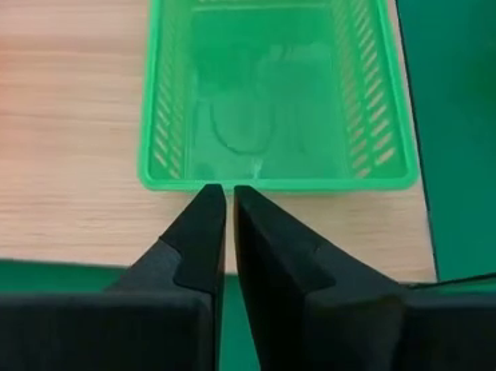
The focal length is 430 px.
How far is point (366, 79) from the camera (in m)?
0.215
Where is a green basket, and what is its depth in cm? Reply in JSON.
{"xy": [274, 104], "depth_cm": 25.1}
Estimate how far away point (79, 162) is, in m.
0.248
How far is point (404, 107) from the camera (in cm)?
18.1
